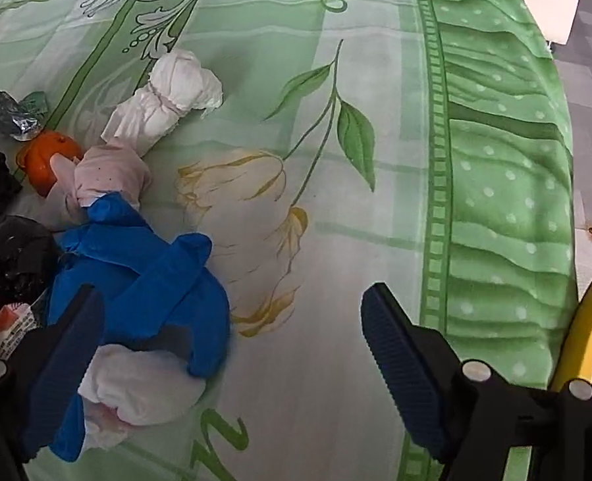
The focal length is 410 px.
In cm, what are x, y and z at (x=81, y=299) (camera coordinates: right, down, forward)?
(-5.7, 1.8, 9.9)

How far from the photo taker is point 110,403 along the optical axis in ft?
0.422

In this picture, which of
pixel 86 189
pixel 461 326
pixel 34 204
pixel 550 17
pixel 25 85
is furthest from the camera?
pixel 550 17

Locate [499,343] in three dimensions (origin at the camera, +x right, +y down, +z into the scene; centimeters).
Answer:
(9.5, 5.0, 16.7)

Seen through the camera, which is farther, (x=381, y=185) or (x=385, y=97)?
(x=385, y=97)

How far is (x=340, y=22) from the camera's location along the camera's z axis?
281 millimetres

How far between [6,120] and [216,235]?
22.4 centimetres

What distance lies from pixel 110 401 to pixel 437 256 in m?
0.155

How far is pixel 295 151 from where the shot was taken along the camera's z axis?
0.225 m

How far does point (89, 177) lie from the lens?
20.5cm

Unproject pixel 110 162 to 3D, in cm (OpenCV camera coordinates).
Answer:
(-10.5, -4.3, 21.0)

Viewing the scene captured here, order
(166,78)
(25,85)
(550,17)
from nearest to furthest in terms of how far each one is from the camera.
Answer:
(166,78) < (25,85) < (550,17)

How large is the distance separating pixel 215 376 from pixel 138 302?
0.047 meters

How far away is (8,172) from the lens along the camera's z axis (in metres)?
0.257

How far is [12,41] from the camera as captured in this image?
15.17 inches

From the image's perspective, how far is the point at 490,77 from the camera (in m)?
0.241

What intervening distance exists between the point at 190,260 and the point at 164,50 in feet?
0.810

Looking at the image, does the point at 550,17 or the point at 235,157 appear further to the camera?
the point at 550,17

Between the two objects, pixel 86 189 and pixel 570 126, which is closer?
pixel 86 189

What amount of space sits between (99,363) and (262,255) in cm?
9.4

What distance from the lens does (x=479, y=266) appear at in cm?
18.5

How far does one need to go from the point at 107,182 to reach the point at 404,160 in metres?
0.165

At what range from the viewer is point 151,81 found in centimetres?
22.7
